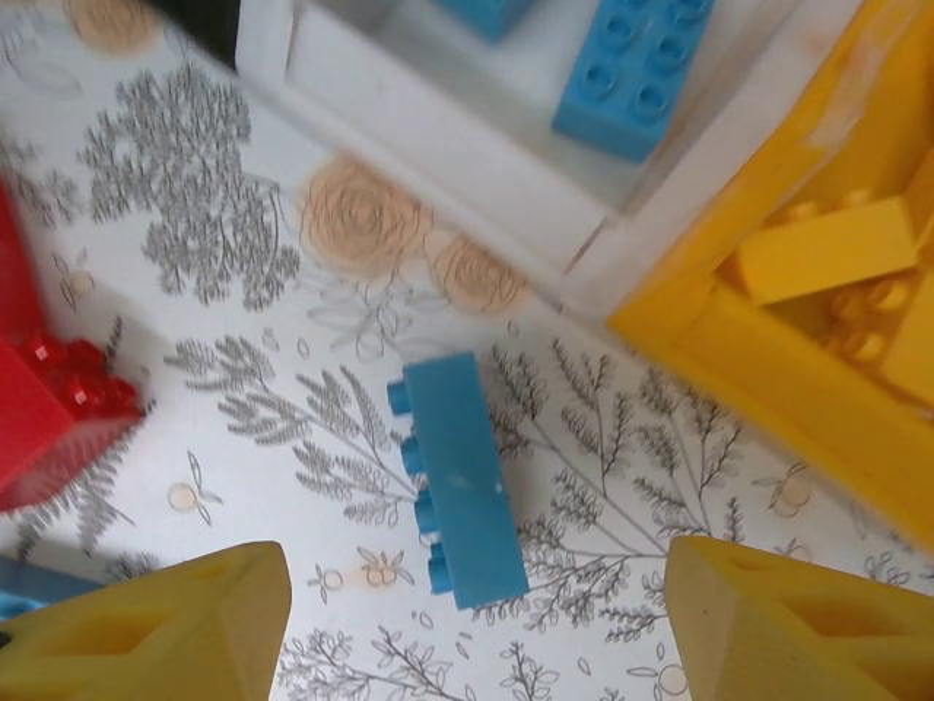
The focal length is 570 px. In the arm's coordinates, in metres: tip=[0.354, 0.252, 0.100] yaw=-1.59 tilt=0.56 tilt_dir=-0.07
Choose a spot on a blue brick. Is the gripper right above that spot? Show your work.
Blue brick: at (31, 587)
Going straight down, the gripper lands at: (469, 516)
Offset right in the picture ≈ -0.122 m
Offset up in the picture ≈ -0.020 m
Picture right, in the arm's axes = (cos(yaw), sin(yaw)) = (cos(-1.59), sin(-1.59)) = (-0.019, -1.000)
Picture up, in the arm's axes = (-sin(yaw), cos(yaw)) = (1.000, -0.019)
Move = offset right × picture right + offset up × picture up = -0.122 × (-0.019, -1.000) + (-0.020) × (1.000, -0.019) = (-0.018, 0.122) m
Target = tip + move = (0.354, 0.252) + (-0.018, 0.122) = (0.336, 0.374) m
Length of the move = √((-0.018)² + 0.122²) = 0.123 m
Lined up (within 0.02 m)? 0.123 ≥ 0.02, so no
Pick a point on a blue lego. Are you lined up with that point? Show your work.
Blue lego: at (475, 562)
Going straight down, the gripper lands at: (469, 516)
Offset right in the picture ≈ 0.001 m
Offset up in the picture ≈ -0.012 m
Picture right, in the arm's axes = (cos(yaw), sin(yaw)) = (cos(-1.59), sin(-1.59)) = (-0.019, -1.000)
Picture up, in the arm's axes = (-sin(yaw), cos(yaw)) = (1.000, -0.019)
Move = offset right × picture right + offset up × picture up = 0.001 × (-0.019, -1.000) + (-0.012) × (1.000, -0.019) = (-0.012, -0.001) m
Target = tip + move = (0.354, 0.252) + (-0.012, -0.001) = (0.342, 0.251) m
Length of the move = √((-0.012)² + (-0.001)²) = 0.012 m
Lined up (within 0.02 m)? 0.012 < 0.02, so yes
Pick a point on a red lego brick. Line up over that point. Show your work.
Red lego brick: at (66, 409)
Going straight down, the gripper lands at: (469, 516)
Offset right in the picture ≈ -0.103 m
Offset up in the picture ≈ 0.028 m
Picture right, in the arm's axes = (cos(yaw), sin(yaw)) = (cos(-1.59), sin(-1.59)) = (-0.019, -1.000)
Picture up, in the arm's axes = (-sin(yaw), cos(yaw)) = (1.000, -0.019)
Move = offset right × picture right + offset up × picture up = -0.103 × (-0.019, -1.000) + 0.028 × (1.000, -0.019) = (0.030, 0.102) m
Target = tip + move = (0.354, 0.252) + (0.030, 0.102) = (0.384, 0.354) m
Length of the move = √(0.030² + 0.102²) = 0.106 m
Already lined up (within 0.02 m)? 0.106 ≥ 0.02, so no
